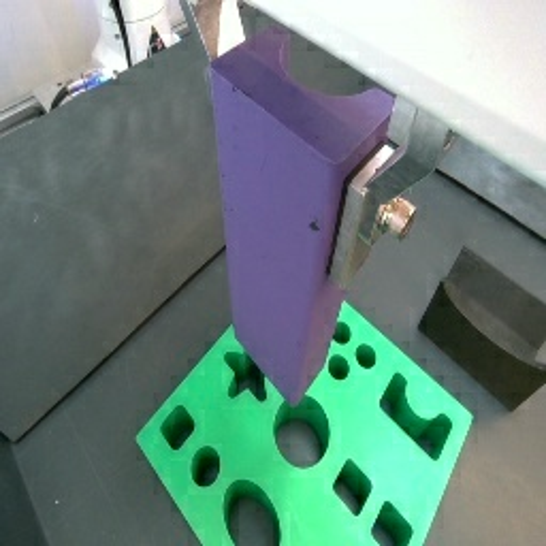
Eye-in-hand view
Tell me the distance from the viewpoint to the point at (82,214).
roughly 37.7 centimeters
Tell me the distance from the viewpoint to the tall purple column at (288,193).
roughly 12.9 centimeters
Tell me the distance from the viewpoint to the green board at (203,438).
roughly 31.0 centimeters
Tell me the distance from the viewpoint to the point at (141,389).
roughly 38.4 centimeters
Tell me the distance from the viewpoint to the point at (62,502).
roughly 32.8 centimeters
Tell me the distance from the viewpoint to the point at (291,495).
roughly 28.7 centimeters
